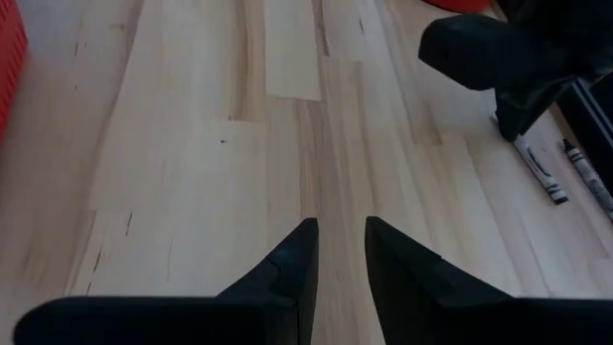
Q1. Q: distance between point [21, 124] and point [65, 89]? (in meters) Round it.
A1. 0.03 metres.

Q2. Which is nearer to us in this shot, point [65, 89] or point [562, 192]?
1. point [65, 89] 2. point [562, 192]
A2. 1.

Q3. Depth order question: does point [369, 36] come after point [197, 230] going away from the camera?
1. No 2. Yes
A3. 2.

Q4. Which is nearer to the camera, would you say: point [404, 266] or point [21, 124]?
1. point [21, 124] 2. point [404, 266]
A4. 2.

Q5. Tell me how far into the scene point [198, 245] sits, measured from the camera.
1. 0.04 metres 2. 0.08 metres 3. 0.17 metres 4. 0.02 metres
A5. 3.

